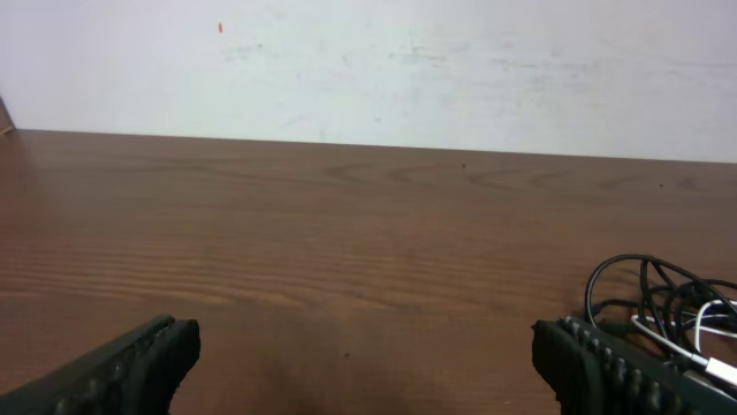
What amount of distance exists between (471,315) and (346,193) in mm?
229

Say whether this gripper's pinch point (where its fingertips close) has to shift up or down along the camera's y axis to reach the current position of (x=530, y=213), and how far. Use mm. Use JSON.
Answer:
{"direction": "up", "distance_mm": 27}

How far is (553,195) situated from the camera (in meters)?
0.499

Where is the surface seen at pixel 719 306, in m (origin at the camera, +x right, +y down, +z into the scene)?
(0.301, 0.085, 0.321)

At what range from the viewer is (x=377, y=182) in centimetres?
50.7

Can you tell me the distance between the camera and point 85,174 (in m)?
0.488

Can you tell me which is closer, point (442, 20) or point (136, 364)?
point (136, 364)

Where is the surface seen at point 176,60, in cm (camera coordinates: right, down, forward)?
(-28.3, -21.4, 53.9)

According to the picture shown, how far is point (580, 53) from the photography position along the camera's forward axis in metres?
0.538

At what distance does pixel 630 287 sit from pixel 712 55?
1.416 ft

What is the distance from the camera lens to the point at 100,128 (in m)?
0.591

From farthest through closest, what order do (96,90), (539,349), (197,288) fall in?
(96,90), (197,288), (539,349)

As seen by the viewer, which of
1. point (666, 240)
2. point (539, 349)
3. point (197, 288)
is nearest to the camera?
point (539, 349)

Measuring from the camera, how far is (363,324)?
0.989 ft

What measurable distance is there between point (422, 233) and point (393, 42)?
288 mm

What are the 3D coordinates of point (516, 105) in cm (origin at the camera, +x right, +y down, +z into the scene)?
(22.4, -15.9, 57.6)

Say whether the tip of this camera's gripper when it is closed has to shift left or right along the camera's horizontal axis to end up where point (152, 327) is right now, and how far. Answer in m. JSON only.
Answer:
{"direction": "left", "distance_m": 0.046}

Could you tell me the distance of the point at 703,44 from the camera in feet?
1.751

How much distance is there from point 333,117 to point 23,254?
1.321ft

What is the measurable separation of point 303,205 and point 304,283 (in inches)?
5.16

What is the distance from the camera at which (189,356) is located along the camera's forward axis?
0.295ft

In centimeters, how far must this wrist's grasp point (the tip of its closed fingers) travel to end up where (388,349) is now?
20.1

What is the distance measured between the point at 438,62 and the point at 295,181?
0.268 m

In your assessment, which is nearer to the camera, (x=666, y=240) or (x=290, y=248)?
(x=290, y=248)

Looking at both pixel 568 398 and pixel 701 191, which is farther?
pixel 701 191

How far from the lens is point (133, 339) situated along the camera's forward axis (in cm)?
7.3

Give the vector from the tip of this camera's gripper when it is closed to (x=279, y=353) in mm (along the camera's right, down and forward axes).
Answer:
(-67, 73, 180)
